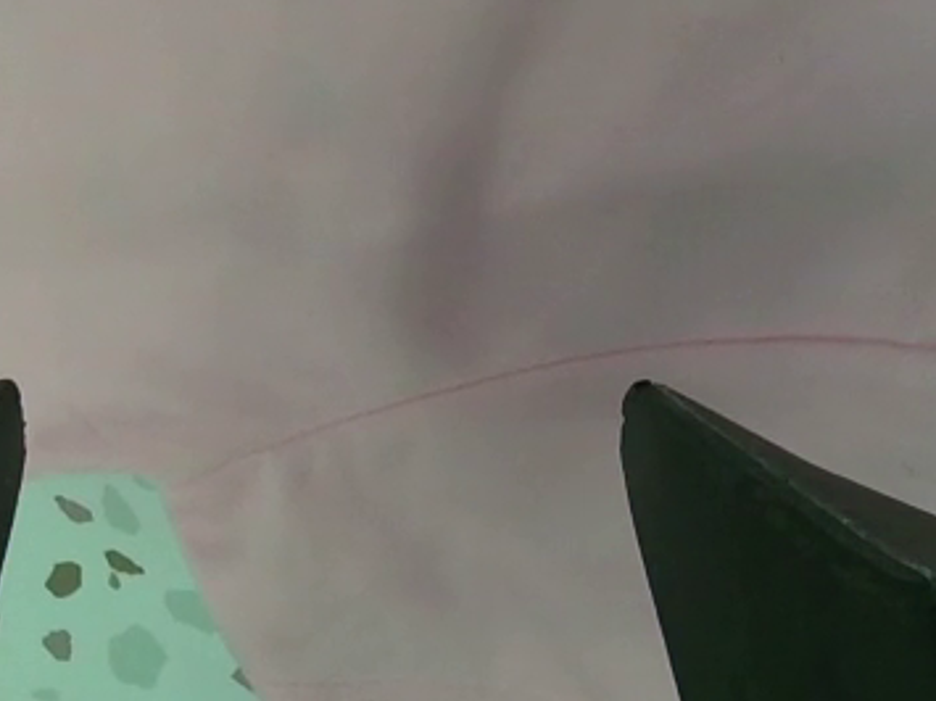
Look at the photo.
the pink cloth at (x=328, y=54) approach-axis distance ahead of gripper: 7.0 cm
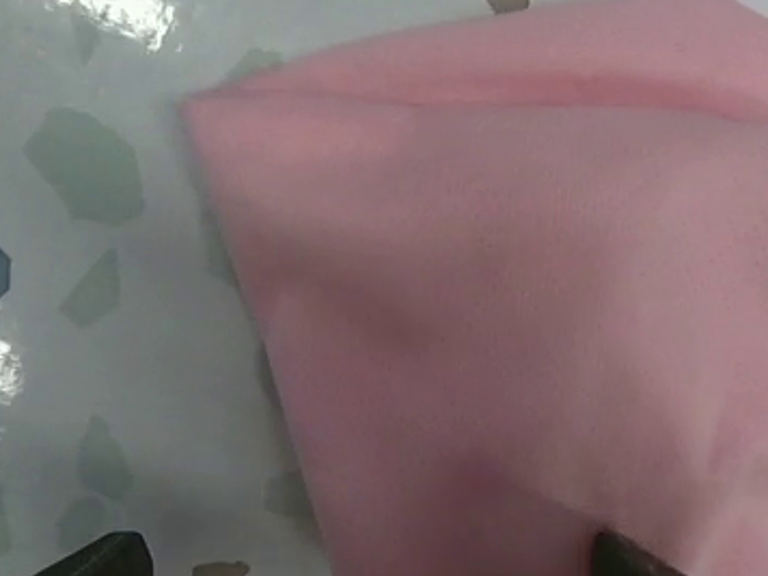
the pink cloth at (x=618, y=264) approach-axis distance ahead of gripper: 3.1 cm
